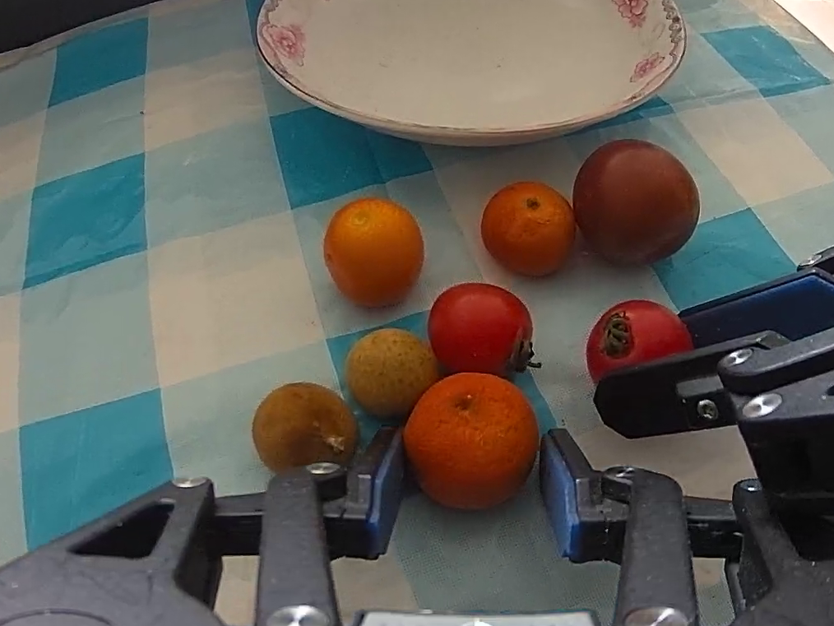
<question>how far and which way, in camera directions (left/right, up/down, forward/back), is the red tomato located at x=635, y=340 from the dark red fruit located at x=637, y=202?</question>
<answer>left by 8 mm; down by 40 mm; back by 28 mm</answer>
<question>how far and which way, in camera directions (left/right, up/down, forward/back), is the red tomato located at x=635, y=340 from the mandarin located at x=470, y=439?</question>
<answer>right by 42 mm; up by 21 mm; forward by 18 mm</answer>
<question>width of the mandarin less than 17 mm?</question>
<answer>no</answer>
